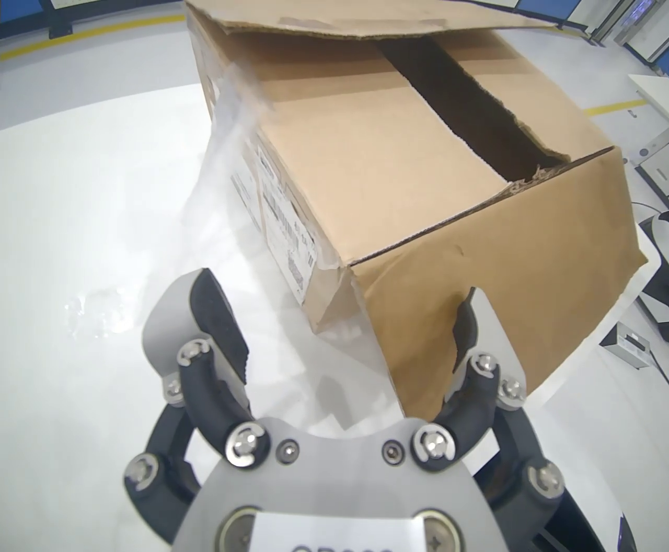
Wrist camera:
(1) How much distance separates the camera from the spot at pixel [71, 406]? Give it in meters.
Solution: 0.191
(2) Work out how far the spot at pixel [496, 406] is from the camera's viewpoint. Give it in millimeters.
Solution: 74
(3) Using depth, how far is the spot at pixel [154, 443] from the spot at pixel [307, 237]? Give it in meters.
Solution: 0.101
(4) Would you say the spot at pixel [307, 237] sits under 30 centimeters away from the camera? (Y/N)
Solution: Y
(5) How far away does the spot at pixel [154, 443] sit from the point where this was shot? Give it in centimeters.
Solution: 7.0
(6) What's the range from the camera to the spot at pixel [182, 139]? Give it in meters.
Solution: 0.315
